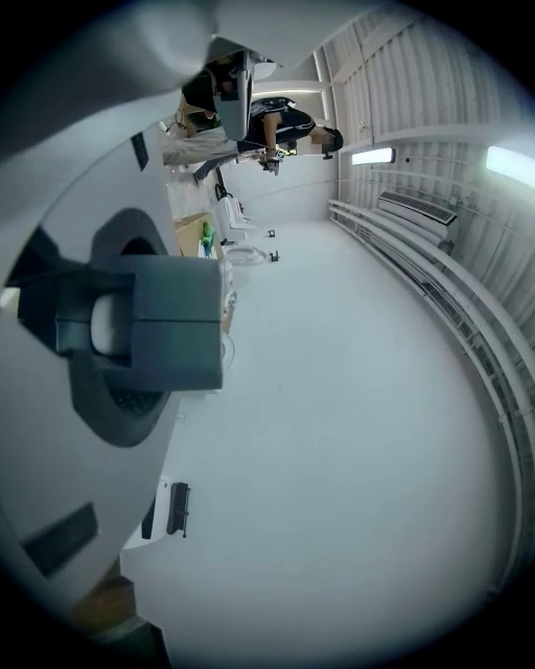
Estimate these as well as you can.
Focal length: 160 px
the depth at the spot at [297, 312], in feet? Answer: Looks like 4.3 feet.
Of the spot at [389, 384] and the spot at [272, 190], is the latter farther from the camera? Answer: yes
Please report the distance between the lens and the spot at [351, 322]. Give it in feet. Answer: The depth is 3.8 feet.
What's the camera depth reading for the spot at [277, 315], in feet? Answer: It's roughly 4.3 feet from the lens.
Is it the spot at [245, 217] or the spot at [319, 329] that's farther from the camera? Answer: The spot at [245, 217] is deeper.
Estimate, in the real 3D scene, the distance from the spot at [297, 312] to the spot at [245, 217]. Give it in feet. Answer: I get 8.7 feet.
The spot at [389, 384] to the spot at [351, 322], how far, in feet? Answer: About 1.8 feet, straight-line.
